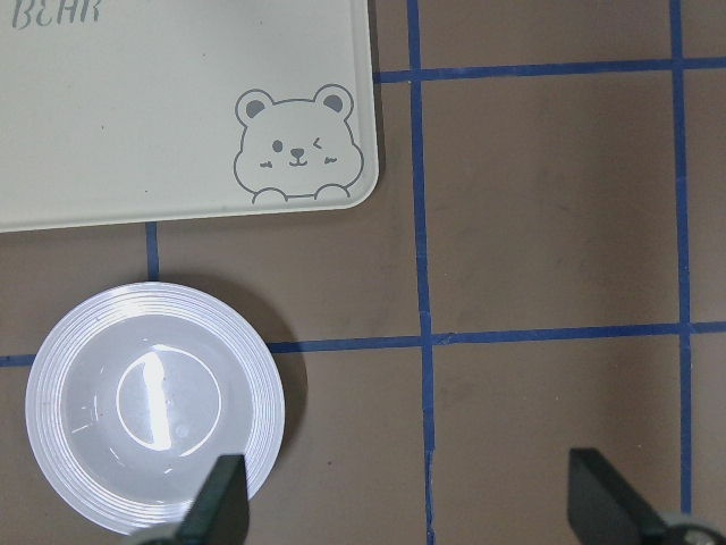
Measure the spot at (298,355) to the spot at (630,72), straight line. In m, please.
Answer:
Around 0.395 m
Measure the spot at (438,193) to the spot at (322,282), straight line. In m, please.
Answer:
Around 0.132 m
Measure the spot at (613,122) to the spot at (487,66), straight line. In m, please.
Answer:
Around 0.125 m
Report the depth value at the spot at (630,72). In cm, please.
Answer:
Around 47.1 cm
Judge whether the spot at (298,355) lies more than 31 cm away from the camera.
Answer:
Yes
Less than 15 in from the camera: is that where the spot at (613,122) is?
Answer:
No
